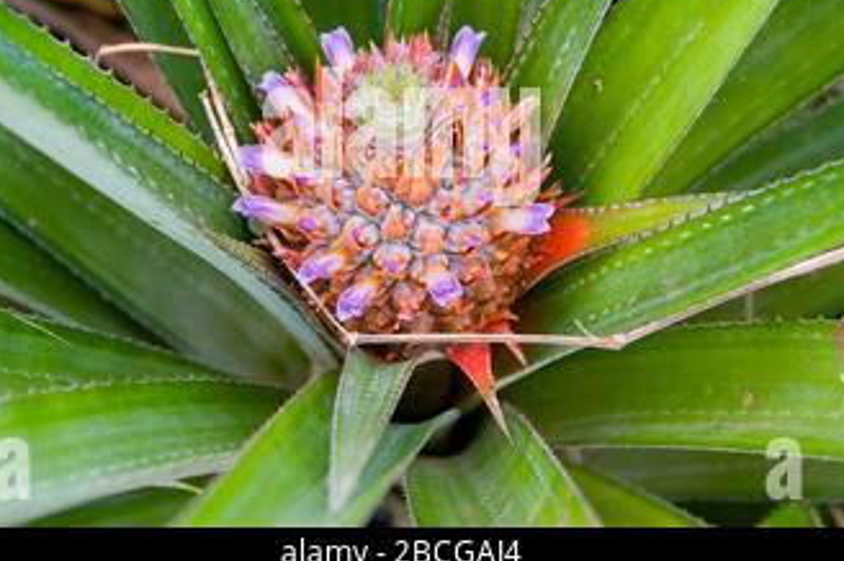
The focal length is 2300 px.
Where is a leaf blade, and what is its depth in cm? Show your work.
Position in the image: (497, 485)
Opposite edges: (407, 485), (577, 487)
Apparent span = sqrt((577 - 407)^2 + (487 - 485)^2) = 170 px
Physical span ≈ 4.5 cm
Depth = focal length * physical span / apparent span = 2300 * 4.5 / 170 = 60.9 cm
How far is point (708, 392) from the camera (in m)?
0.628
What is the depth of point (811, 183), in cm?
57.2
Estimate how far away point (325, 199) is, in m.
0.608
